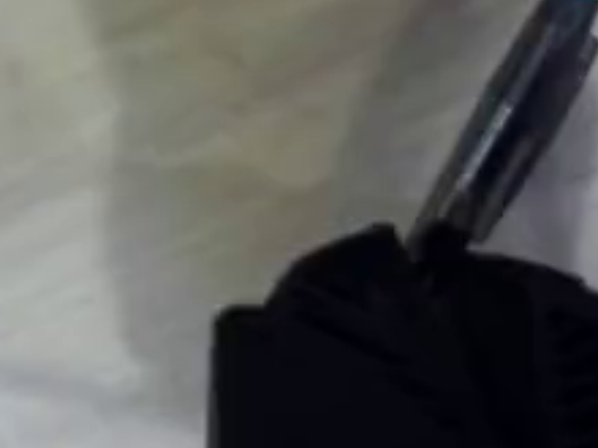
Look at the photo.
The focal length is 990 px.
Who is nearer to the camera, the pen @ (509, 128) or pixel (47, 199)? The pen @ (509, 128)
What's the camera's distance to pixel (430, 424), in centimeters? Approximately 14.4 cm
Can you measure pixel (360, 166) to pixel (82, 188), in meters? Approximately 0.063 m
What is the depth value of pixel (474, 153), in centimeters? Approximately 19.0 cm
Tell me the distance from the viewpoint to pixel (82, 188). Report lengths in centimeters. Approximately 22.1 cm
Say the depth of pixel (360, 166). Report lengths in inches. Approximately 9.0 in
